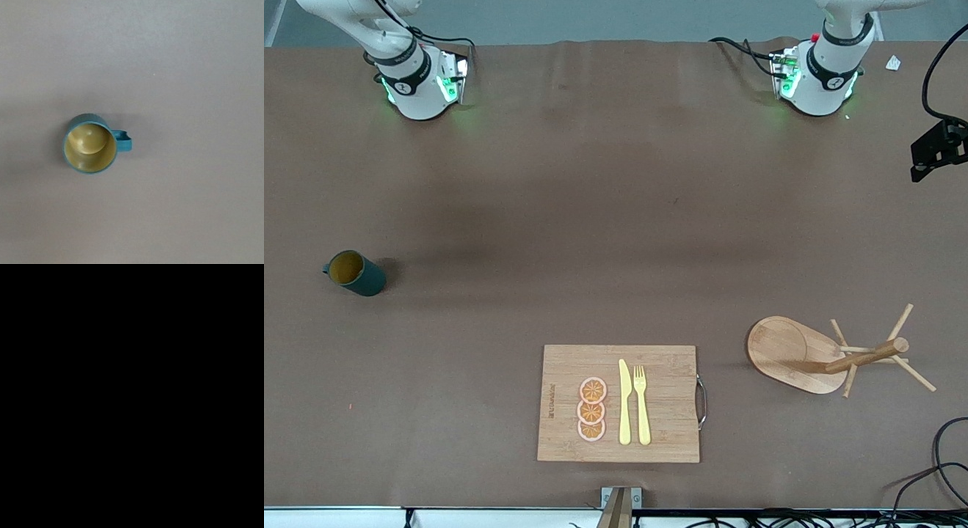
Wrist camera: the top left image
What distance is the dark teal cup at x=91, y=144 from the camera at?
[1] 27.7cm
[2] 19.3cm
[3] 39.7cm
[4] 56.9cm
[4] 56.9cm
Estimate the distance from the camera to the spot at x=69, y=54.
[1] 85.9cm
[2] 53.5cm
[2] 53.5cm
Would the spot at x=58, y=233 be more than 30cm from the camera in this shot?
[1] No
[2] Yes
[2] Yes
